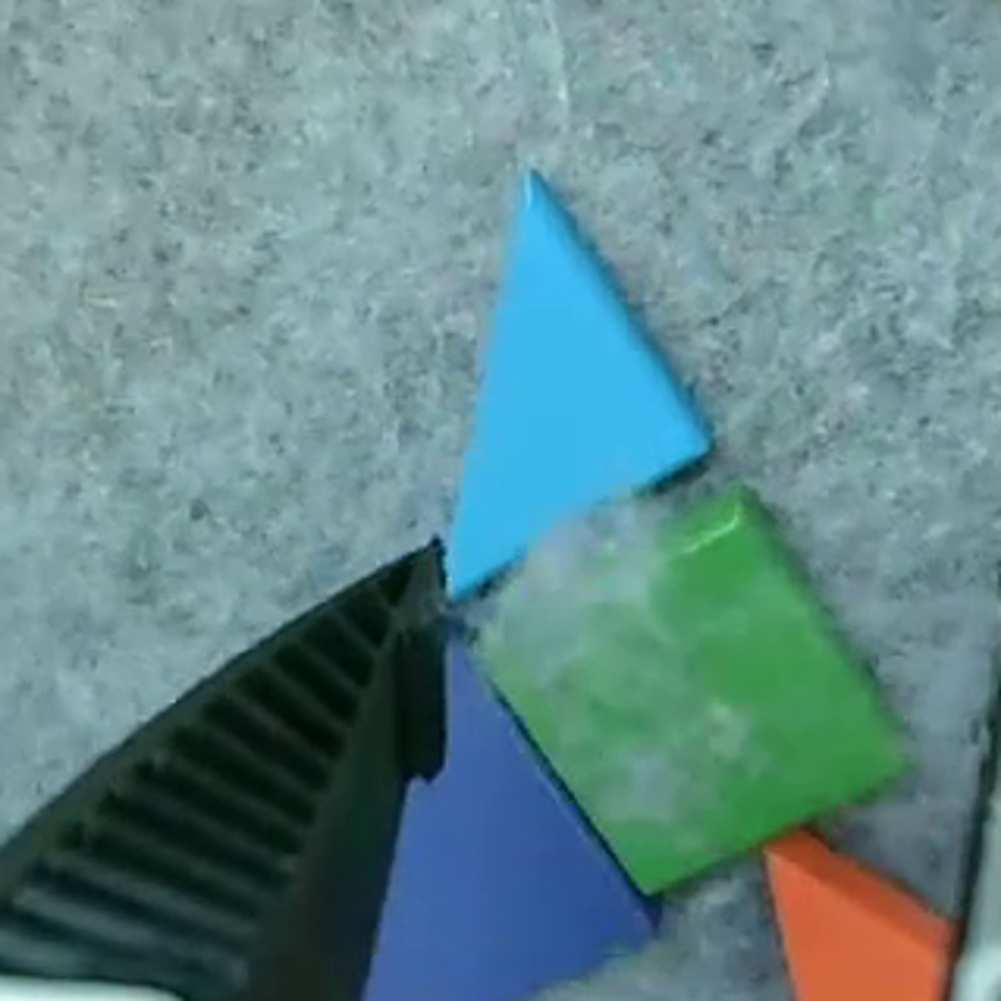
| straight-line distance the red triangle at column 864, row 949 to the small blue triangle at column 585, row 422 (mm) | 67 |
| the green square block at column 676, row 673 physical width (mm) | 35 |
